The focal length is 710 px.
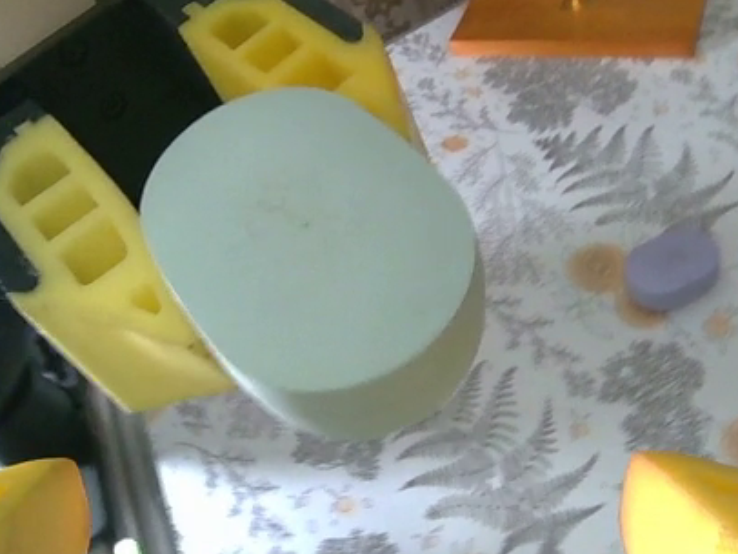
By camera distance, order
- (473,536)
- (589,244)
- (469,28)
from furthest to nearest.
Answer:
1. (469,28)
2. (589,244)
3. (473,536)

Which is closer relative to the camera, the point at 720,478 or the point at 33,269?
the point at 720,478

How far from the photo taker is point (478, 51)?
0.654 meters

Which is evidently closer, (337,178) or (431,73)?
(337,178)

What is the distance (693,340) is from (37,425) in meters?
0.415

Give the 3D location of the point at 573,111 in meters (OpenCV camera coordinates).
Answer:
(0.167, -0.136, 0.577)

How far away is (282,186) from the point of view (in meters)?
0.101

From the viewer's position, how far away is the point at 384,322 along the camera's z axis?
88mm

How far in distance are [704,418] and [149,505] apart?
33.9 cm

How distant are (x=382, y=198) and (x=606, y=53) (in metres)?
0.575

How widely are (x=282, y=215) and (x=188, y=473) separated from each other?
1.355 ft

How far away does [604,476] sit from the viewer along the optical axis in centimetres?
39.6

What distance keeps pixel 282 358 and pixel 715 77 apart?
22.48 inches

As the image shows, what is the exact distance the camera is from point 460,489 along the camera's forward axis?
0.414 metres

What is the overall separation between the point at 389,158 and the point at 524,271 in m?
0.408

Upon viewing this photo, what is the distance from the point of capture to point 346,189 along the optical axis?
9.8 cm

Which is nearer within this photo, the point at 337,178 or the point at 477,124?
the point at 337,178

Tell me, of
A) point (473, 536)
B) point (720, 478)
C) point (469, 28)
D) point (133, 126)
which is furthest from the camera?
point (469, 28)

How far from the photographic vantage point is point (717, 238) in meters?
0.466

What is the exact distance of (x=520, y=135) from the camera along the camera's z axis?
0.578 m

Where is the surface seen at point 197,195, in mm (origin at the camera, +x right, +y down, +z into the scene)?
(-26, -12, 105)

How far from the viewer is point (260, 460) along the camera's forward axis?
1.517 feet

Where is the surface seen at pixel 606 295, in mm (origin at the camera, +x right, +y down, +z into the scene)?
(152, 11, 464)
